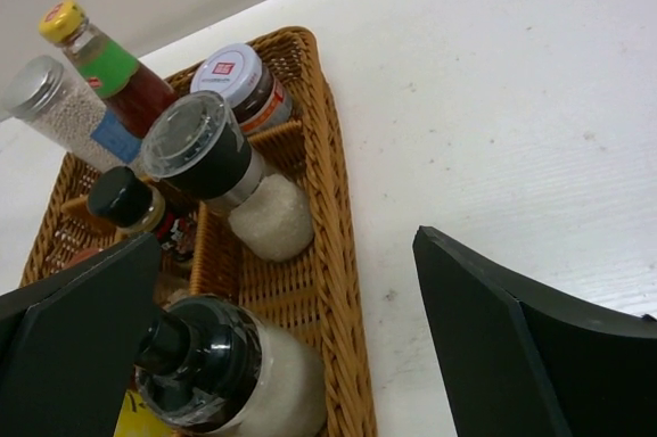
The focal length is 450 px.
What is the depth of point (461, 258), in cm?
11.0
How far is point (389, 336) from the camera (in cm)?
28.6
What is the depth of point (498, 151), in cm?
32.3
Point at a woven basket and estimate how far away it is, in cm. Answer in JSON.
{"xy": [306, 294], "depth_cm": 31.9}
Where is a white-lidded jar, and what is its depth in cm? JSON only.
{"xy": [236, 74], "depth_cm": 33.5}
